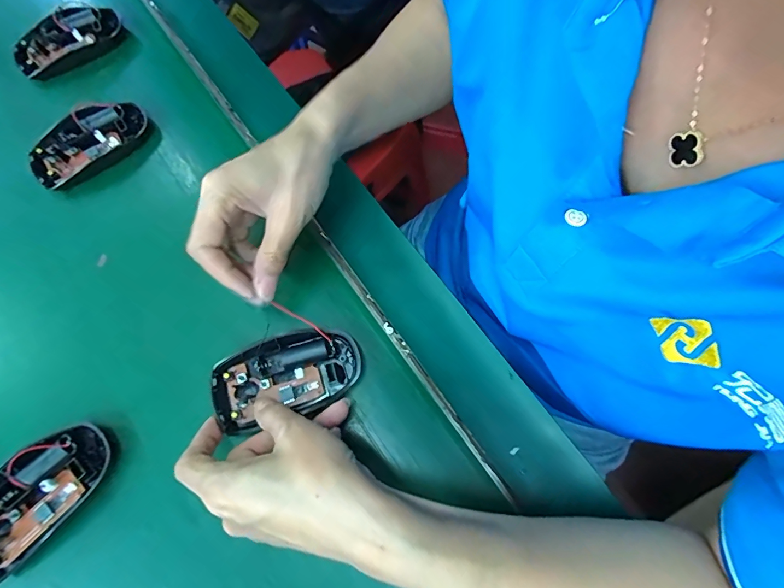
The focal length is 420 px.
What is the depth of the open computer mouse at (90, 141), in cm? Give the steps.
Edges: (32, 172), (143, 109)
Real span ~ 11.3 cm
Span in the image = sqrt((143 - 32)**2 + (172 - 109)**2) = 128 px
Distance = focal length * real span / span in the image = 420 * 11.3 / 128 = 37.1 cm
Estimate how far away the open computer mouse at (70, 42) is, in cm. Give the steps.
Edges: (16, 64), (117, 14)
Real span ~ 11.0 cm
Span in the image = sqrt((117 - 16)**2 + (64 - 14)**2) = 113 px
Distance = focal length * real span / span in the image = 420 * 11.0 / 113 = 40.9 cm
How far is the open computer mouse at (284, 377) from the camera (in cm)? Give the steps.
Edges: (212, 400), (362, 358)
Real span ~ 11.1 cm
Span in the image = sqrt((362 - 212)**2 + (400 - 358)**2) = 156 px
Distance = focal length * real span / span in the image = 420 * 11.1 / 156 = 29.9 cm
